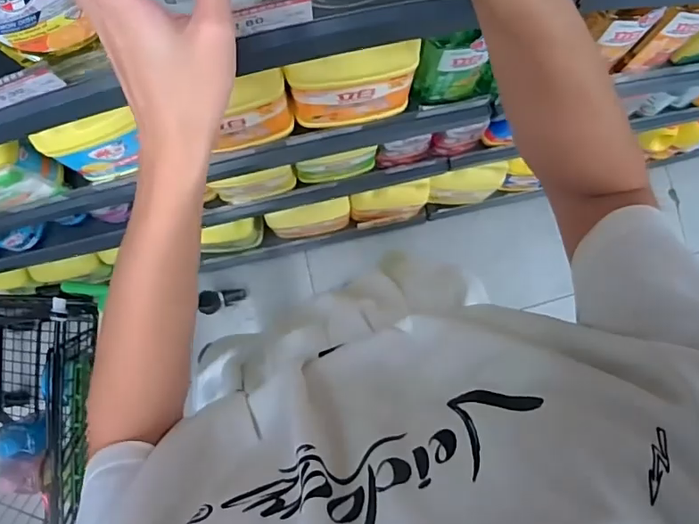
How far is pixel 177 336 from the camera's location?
355 mm

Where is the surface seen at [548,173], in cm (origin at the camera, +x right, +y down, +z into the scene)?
(13.7, -5.8, 35.3)

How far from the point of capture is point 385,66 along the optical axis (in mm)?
558

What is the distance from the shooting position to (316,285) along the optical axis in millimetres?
1466

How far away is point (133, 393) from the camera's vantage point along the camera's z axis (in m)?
0.34

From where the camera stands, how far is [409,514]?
0.24 m

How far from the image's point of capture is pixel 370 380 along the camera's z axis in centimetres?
41.0

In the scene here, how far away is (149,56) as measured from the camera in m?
0.25

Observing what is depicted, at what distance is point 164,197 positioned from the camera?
0.952ft

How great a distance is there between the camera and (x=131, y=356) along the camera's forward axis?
13.15 inches
